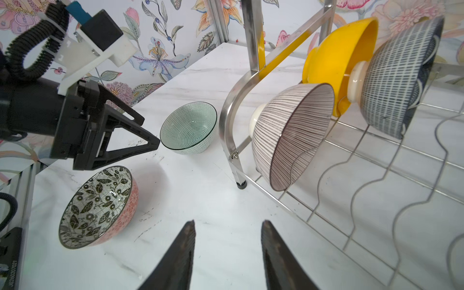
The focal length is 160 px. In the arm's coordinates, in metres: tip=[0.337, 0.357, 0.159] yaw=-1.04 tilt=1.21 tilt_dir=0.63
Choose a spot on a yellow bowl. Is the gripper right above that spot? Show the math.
Yellow bowl: pixel (347, 47)
Spot straight below the gripper: (254, 263)
Offset right in the picture ~ 0.135 m
Offset up in the picture ~ 0.154 m
Picture right, in the arm's axes = (cos(yaw), sin(yaw)) = (cos(-1.04), sin(-1.04)) = (0.506, -0.862)
Picture up, in the arm's axes = (-sin(yaw), cos(yaw)) = (0.862, 0.506)
Move = offset right * picture right + offset up * picture up = 0.135 * (0.506, -0.862) + 0.154 * (0.862, 0.506) = (0.201, -0.038) m
New position = tip + move = (0.337, 0.357) + (0.201, -0.038) = (0.538, 0.319) m
Distance to move = sqrt(0.201**2 + (-0.038)**2) = 0.205 m
Lined up (within 0.02 m)? 0.205 >= 0.02, so no
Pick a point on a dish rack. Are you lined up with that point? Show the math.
Dish rack: pixel (263, 63)
Spot straight below the gripper: (254, 263)
Offset right in the picture ~ 0.046 m
Offset up in the picture ~ 0.142 m
Picture right, in the arm's axes = (cos(yaw), sin(yaw)) = (cos(-1.04), sin(-1.04)) = (0.506, -0.862)
Picture up, in the arm's axes = (-sin(yaw), cos(yaw)) = (0.862, 0.506)
Move = offset right * picture right + offset up * picture up = 0.046 * (0.506, -0.862) + 0.142 * (0.862, 0.506) = (0.146, 0.032) m
New position = tip + move = (0.337, 0.357) + (0.146, 0.032) = (0.483, 0.389) m
Distance to move = sqrt(0.146**2 + 0.032**2) = 0.149 m
Lined up (within 0.02 m)? 0.149 >= 0.02, so no
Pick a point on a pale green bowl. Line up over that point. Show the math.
Pale green bowl: pixel (187, 128)
Spot straight below the gripper: (254, 263)
Offset right in the picture ~ -0.114 m
Offset up in the picture ~ 0.224 m
Picture right, in the arm's axes = (cos(yaw), sin(yaw)) = (cos(-1.04), sin(-1.04)) = (0.506, -0.862)
Picture up, in the arm's axes = (-sin(yaw), cos(yaw)) = (0.862, 0.506)
Move = offset right * picture right + offset up * picture up = -0.114 * (0.506, -0.862) + 0.224 * (0.862, 0.506) = (0.135, 0.212) m
New position = tip + move = (0.337, 0.357) + (0.135, 0.212) = (0.472, 0.569) m
Distance to move = sqrt(0.135**2 + 0.212**2) = 0.251 m
Lined up before the move (within 0.02 m)? 0.251 >= 0.02, so no
